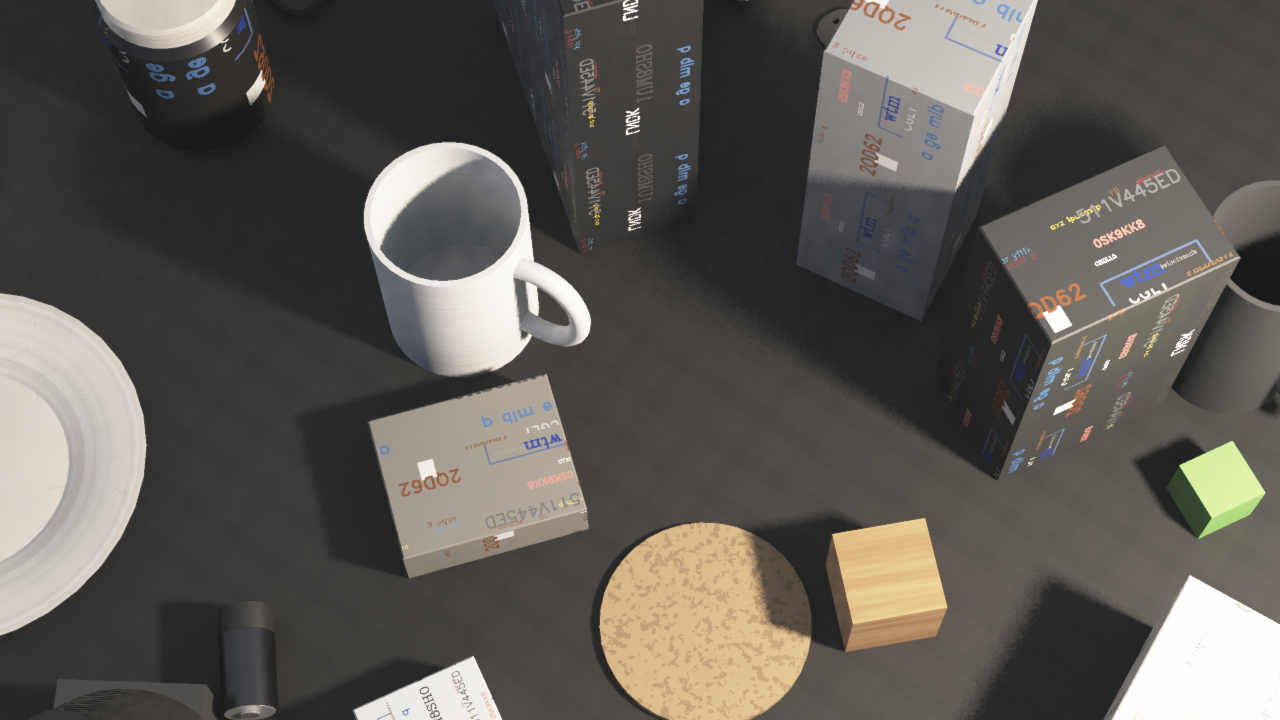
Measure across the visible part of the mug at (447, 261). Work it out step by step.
Real span ≈ 7.5 cm
Edges: (379, 283), (530, 235)
Span in pixels = √((530 - 379)² + (283 - 235)²) = 158 px
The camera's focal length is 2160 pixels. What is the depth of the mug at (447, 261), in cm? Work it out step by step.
Distance = focal length · real span / span in pixels = 2160 · 7.5 / 158 = 102.5 cm
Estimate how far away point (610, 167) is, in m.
1.031
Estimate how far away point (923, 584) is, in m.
0.981
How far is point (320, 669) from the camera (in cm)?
101.2
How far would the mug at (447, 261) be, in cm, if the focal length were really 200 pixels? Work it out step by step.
Distance = focal length · real span / span in pixels = 200 · 7.5 / 158 = 9.5 cm
